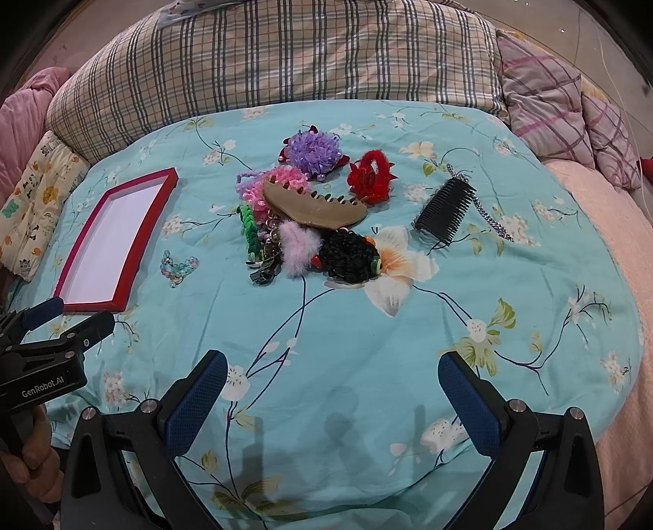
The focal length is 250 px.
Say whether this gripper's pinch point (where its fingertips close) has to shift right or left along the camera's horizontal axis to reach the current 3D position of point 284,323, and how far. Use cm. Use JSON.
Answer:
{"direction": "left", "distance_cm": 3.9}

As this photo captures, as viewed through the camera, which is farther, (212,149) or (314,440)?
(212,149)

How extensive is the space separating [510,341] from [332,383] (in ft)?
0.48

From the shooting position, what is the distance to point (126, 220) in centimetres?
34.7

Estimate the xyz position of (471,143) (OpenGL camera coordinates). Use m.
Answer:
(0.259, 0.252, -0.362)

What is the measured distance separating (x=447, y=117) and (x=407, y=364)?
0.51m

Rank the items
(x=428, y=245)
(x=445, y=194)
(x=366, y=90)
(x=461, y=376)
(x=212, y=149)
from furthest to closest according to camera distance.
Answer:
1. (x=366, y=90)
2. (x=212, y=149)
3. (x=445, y=194)
4. (x=428, y=245)
5. (x=461, y=376)

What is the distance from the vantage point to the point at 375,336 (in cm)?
18.2

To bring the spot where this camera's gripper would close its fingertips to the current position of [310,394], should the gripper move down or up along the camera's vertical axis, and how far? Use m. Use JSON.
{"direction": "down", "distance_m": 0.045}

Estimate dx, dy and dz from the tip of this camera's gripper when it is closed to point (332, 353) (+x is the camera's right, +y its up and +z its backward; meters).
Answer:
(0.000, -0.017, -0.051)

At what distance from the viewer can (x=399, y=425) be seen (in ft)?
0.48

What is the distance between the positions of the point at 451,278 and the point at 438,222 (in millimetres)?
72

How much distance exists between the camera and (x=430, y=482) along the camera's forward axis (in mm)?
126

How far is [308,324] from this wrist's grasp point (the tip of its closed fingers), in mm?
71

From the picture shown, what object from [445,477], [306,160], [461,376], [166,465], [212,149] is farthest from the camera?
[212,149]

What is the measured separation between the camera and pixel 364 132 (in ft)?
1.25

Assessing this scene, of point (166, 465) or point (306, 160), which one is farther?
point (306, 160)

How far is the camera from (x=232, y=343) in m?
0.20

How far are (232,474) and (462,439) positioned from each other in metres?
0.17

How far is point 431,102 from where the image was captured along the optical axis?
0.48m

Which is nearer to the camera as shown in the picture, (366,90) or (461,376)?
(461,376)

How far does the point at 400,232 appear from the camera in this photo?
0.838 ft

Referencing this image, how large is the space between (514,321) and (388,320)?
115mm

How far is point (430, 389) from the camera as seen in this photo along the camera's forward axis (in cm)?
15.5

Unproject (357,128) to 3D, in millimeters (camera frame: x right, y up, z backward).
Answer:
(48, 272, -393)

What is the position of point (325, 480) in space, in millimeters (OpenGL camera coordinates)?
(-4, -137, -133)

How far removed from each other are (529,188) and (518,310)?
26.0 cm
